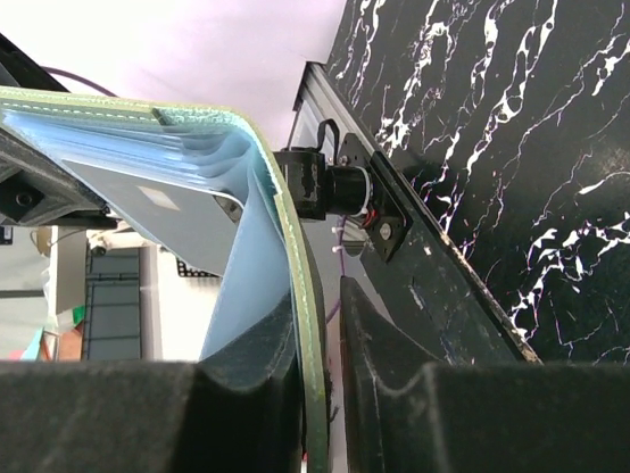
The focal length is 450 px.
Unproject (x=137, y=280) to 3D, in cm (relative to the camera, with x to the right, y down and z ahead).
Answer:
(-110.2, 27.1, 280.4)

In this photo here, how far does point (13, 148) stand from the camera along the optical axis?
154 mm

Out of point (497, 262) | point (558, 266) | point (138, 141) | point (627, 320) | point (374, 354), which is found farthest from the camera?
point (497, 262)

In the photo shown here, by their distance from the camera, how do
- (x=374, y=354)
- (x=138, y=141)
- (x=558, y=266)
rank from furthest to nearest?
1. (x=558, y=266)
2. (x=138, y=141)
3. (x=374, y=354)

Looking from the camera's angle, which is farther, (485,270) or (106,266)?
(106,266)

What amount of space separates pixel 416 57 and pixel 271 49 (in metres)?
0.32

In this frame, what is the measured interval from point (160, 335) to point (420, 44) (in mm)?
2422

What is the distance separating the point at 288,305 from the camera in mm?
114

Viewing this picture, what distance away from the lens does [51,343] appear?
2.39 metres

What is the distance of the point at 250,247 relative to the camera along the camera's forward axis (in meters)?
0.12

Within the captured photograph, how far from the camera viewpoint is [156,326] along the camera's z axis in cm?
259.4

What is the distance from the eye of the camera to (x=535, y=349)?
0.34 meters

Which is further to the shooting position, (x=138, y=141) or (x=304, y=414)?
(x=138, y=141)

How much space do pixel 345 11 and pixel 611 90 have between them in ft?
1.51

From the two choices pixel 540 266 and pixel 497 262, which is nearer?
pixel 540 266

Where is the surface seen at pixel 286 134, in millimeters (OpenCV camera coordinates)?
(-55, -195, 856)

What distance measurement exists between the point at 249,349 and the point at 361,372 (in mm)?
24

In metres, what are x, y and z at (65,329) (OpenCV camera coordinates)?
(-1.343, 0.499, 2.439)

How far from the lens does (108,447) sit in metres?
0.03

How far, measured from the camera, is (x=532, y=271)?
34.5cm

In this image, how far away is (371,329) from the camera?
9.7 cm

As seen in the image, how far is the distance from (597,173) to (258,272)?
280 millimetres

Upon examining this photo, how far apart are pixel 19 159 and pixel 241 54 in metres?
0.62
